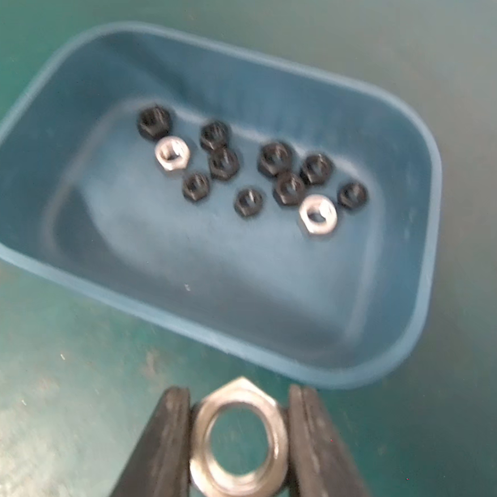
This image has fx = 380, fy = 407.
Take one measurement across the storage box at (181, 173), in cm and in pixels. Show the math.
Real size: about 25.4 cm
Edge pixels: (11, 108), (433, 271)
Size in the image = sqrt((433 - 11)^2 + (271 - 108)^2) = 452 px
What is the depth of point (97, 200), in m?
0.28
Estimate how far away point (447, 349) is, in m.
0.24
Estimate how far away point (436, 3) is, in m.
0.40
